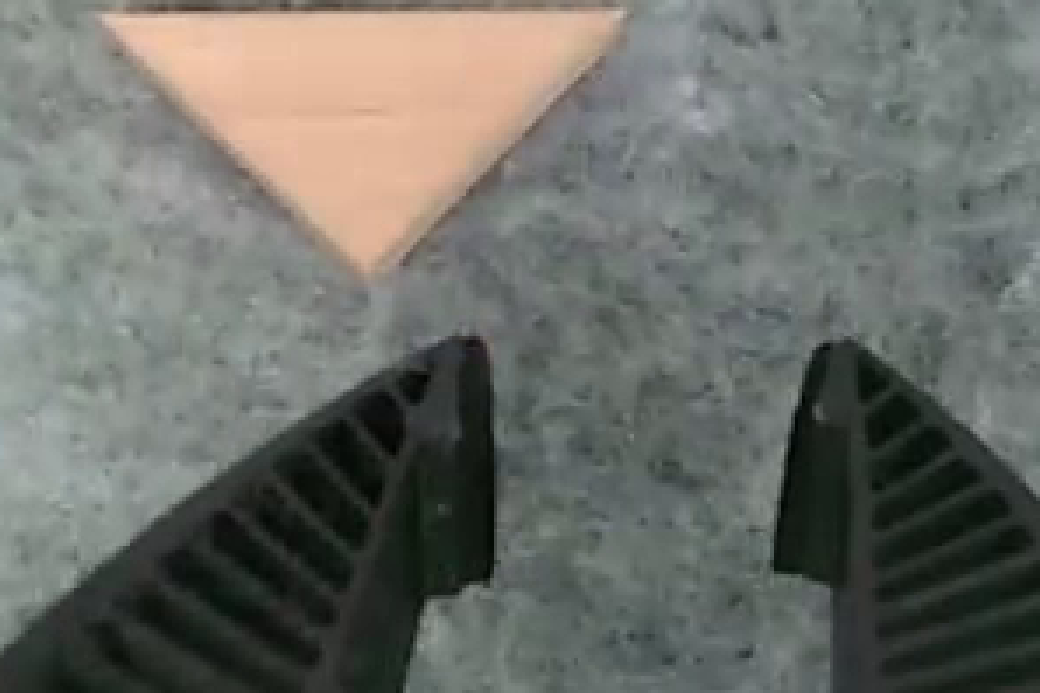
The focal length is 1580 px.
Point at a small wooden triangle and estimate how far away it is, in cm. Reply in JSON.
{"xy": [362, 110], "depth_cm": 14.6}
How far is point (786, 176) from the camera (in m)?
0.159
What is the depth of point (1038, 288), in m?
0.161
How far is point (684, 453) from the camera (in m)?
0.152
